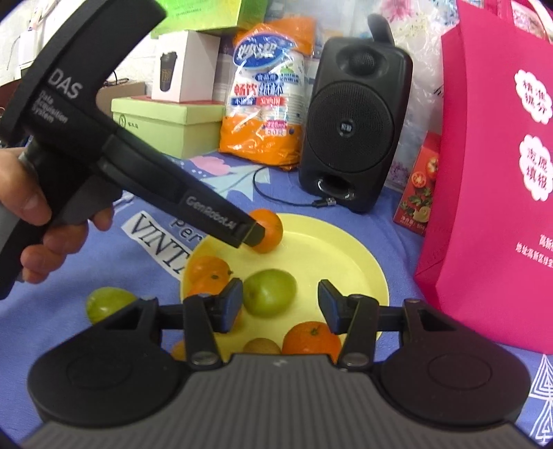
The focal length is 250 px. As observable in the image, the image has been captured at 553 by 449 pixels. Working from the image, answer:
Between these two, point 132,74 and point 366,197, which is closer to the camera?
point 366,197

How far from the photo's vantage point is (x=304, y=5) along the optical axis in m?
0.34

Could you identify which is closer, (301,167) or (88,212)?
(88,212)

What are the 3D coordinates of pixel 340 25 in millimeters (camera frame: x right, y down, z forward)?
(106, -334, 334)

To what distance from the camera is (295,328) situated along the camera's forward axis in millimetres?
171

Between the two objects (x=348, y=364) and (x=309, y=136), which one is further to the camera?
(x=309, y=136)

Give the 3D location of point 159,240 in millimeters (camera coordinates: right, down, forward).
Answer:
(-127, 20, 255)

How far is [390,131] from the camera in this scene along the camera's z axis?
274 mm

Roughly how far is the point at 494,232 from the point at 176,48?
0.56 meters

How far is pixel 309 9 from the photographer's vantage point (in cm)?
34.0

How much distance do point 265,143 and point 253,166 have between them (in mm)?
44

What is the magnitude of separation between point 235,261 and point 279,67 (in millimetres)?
318

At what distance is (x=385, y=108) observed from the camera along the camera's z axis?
0.27 metres

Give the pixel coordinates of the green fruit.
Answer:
(271,293)

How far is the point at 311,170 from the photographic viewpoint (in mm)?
355

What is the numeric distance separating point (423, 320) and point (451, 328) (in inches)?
0.56

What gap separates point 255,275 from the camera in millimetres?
203

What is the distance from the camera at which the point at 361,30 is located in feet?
1.06
